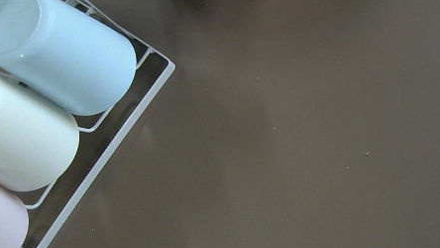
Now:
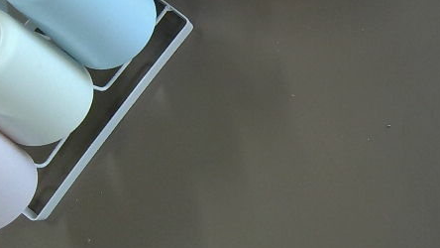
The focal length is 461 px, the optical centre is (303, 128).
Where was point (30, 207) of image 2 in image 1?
[24, 247]
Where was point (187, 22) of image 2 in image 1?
[169, 62]
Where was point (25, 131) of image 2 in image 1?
[14, 179]
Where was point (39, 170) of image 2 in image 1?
[30, 211]
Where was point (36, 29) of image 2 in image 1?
[19, 83]
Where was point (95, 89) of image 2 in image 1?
[82, 132]
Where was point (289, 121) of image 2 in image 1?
[270, 153]
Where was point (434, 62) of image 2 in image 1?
[406, 90]
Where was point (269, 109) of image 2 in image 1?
[250, 143]
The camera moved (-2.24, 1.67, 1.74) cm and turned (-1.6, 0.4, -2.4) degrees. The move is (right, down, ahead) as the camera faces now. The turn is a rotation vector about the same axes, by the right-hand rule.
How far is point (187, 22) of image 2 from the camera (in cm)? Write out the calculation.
Match in image 1: (169, 62)
Lens distortion: small
Corrected for the turn = (169, 62) rotated by (1.6, -0.4, 2.4) degrees = (168, 43)
Shift in y = 43 - 22 = 21 px
Pixels from centre = 43 - 128 = -85 px
Depth = (focal length · move down - pixels from centre · move ahead) / shift = (461 · 1.67 - (-85) · 1.74) / 21 = (769.87 - (-147.9)) / 21 = 917.77 / 21 = 43.7 cm
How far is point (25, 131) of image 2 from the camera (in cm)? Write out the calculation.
Match in image 1: (14, 179)
Lens distortion: small
Corrected for the turn = (14, 179) rotated by (1.6, -0.4, 2.4) degrees = (9, 154)
Shift in y = 154 - 131 = 23 px
Pixels from centre = 154 - 128 = 26 px
Depth = (focal length · move down - pixels from centre · move ahead) / shift = (461 · 1.67 - 26 · 1.74) / 23 = (769.87 - 45.24) / 23 = 724.63 / 23 = 31.5 cm
